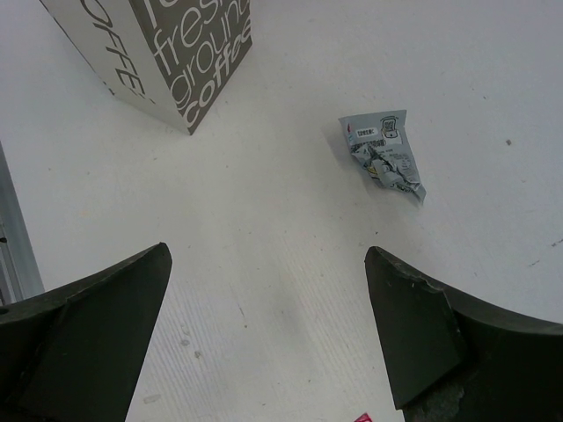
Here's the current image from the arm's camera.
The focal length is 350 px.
Between the crumpled silver-grey foil packet at (383, 156) and point (64, 321), the one that lies farther from the camera is the crumpled silver-grey foil packet at (383, 156).
When point (97, 311) and point (289, 279) are compared by distance to the camera, the closer is point (97, 311).
The distance between the lens and point (39, 105) is 348 millimetres.
Looking through the camera, point (255, 335) is about 307 millimetres away.
Point (383, 157) has a depth from the camera of 315 millimetres.
Relative to the camera, point (82, 127) sits at a depth of 345 millimetres.
